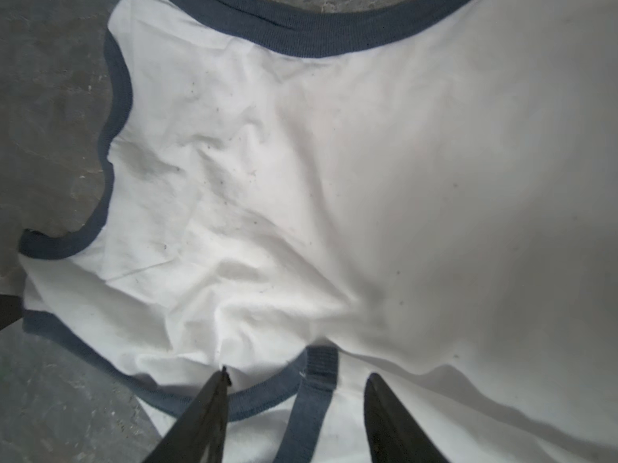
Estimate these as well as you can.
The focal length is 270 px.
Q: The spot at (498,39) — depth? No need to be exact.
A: That's 5 inches.
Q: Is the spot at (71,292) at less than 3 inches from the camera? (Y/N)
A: N
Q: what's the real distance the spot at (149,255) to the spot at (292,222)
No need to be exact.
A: My estimate is 4 inches.
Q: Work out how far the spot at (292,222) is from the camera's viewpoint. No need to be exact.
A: 6 inches from the camera.
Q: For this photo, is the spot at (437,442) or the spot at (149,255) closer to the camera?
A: That would be the spot at (437,442).
